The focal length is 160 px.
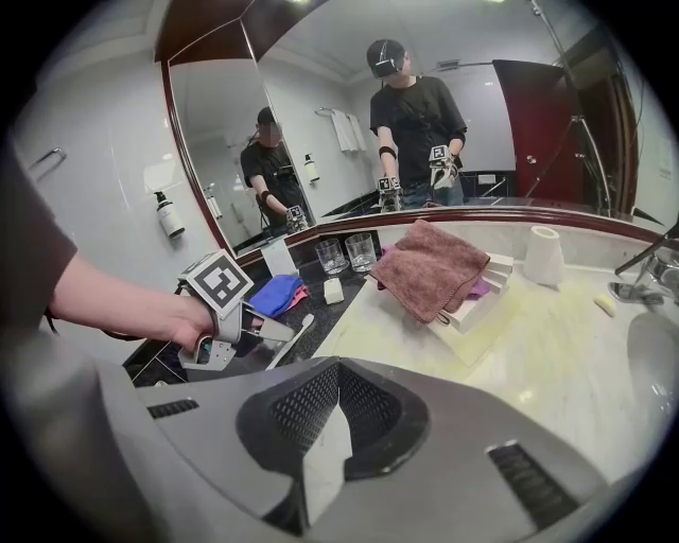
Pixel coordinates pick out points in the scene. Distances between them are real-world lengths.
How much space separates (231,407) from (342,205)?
51.26 inches

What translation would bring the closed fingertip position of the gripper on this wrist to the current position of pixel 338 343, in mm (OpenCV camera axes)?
(4, 73, 172)

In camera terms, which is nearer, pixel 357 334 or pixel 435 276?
pixel 435 276

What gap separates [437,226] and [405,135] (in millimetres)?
724

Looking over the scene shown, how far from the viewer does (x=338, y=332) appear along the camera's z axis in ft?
0.982

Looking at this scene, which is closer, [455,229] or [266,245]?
[455,229]

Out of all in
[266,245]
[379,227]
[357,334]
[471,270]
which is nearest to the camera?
[471,270]

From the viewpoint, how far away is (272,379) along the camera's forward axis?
66 millimetres

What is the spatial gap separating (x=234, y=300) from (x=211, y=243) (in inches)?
20.49

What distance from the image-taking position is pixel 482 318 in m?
0.201

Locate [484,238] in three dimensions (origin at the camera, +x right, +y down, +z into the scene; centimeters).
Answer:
(34.0, -8.7, 29.7)

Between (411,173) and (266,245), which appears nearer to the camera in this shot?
(266,245)

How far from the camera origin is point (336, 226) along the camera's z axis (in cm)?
52.5

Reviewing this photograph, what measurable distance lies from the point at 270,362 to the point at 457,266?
38.3 centimetres

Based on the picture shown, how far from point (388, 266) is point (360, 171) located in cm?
146.0

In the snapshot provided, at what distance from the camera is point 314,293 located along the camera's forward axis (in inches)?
17.59

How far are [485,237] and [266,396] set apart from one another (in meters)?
0.464

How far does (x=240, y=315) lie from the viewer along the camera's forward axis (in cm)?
18.3

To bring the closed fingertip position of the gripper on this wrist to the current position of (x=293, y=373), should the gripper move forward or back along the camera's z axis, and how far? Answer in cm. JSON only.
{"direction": "back", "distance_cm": 3.0}

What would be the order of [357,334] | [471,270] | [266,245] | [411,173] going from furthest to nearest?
[411,173] > [266,245] > [357,334] > [471,270]

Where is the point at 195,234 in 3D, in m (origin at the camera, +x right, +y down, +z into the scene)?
(-0.538, -0.148, 0.462)

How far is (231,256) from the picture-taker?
573 millimetres

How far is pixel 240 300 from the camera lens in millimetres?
190

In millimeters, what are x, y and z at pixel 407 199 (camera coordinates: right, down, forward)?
(412, -459, 884)

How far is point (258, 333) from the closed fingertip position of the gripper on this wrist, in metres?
0.166

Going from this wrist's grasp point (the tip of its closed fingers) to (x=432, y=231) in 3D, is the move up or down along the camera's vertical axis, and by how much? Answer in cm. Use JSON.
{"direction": "up", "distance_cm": 13.1}

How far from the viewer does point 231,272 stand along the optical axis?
0.611 ft
